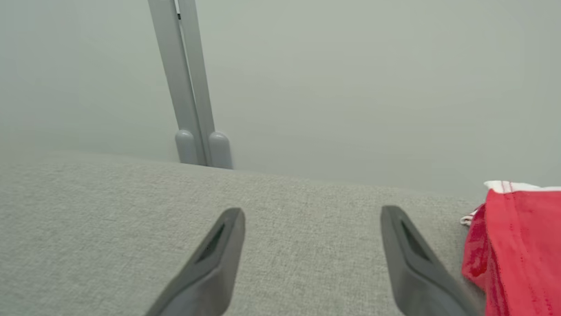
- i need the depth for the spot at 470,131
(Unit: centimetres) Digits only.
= 55.0
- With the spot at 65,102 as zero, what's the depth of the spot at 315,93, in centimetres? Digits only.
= -13.1
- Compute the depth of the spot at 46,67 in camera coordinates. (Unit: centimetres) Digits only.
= 67.8
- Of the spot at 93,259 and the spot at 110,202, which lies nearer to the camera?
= spot at 93,259
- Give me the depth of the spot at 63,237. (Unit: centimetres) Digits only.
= 24.3
